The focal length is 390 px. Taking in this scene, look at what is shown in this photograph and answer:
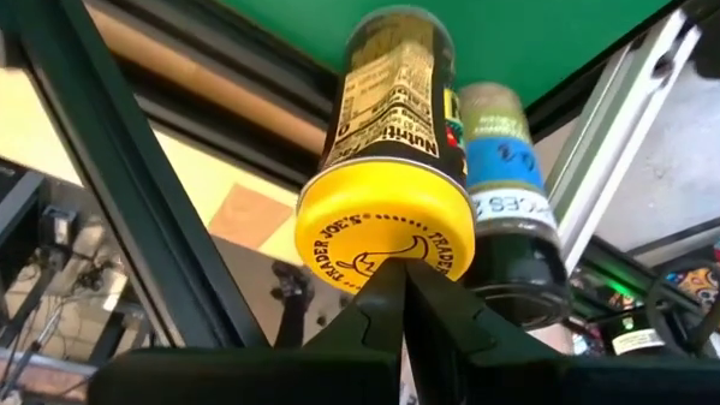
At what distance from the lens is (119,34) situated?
0.569ft

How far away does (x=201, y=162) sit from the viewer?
249 millimetres

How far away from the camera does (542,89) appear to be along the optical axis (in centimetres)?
18.3

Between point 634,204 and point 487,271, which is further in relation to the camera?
point 634,204

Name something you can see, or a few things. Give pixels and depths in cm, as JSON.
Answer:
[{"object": "dark-lidded jar", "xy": [513, 243], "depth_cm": 13.0}, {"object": "yellow-lidded jar", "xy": [385, 243], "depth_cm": 10.5}]

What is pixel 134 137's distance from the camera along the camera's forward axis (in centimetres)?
10.9

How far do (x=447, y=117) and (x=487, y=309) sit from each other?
7.3 centimetres

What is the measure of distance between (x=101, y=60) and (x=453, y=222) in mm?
112

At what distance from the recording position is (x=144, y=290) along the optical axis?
0.331 feet

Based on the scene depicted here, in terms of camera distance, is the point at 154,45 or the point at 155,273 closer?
the point at 155,273

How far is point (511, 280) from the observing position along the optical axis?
0.409 feet

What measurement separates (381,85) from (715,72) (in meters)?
0.159

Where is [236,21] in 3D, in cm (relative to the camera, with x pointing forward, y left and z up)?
(16.2, 5.2, 7.6)

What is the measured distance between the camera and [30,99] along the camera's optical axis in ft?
0.718

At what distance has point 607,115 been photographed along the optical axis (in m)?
0.163

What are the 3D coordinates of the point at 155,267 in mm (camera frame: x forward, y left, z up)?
(101, 54, -17)

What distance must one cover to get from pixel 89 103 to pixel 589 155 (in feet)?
0.594

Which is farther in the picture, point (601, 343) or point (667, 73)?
point (601, 343)
